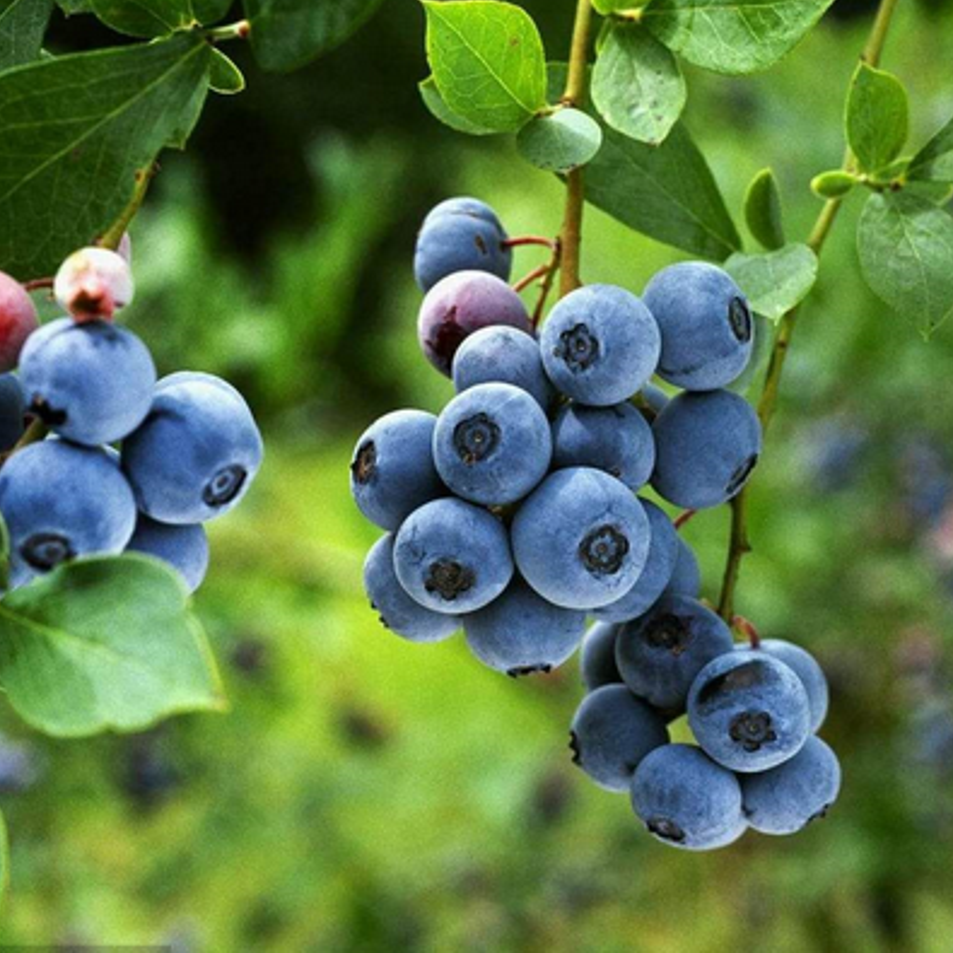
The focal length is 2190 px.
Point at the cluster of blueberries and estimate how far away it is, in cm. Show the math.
Pixel: (587, 531)
Edges: (442, 203), (741, 831)
Size in the image = √((741 − 442)² + (831 − 203)²) = 696 px
Actual size ≈ 8.1 cm
Distance from the camera = focal length × actual size / size in the image = 2190 × 8.1 / 696 = 25.5 cm
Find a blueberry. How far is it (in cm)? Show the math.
Pixel: (194, 449)
Edges: (165, 522), (220, 379)
Size in the image = √((220 − 165)² + (522 − 379)²) = 153 px
Actual size ≈ 1.7 cm
Distance from the camera = focal length × actual size / size in the image = 2190 × 1.7 / 153 = 24.3 cm
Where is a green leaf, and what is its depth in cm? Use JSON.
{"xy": [49, 153], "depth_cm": 24.0}
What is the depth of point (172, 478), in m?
0.237
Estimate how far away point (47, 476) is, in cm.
22.7
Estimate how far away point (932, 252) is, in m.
0.268
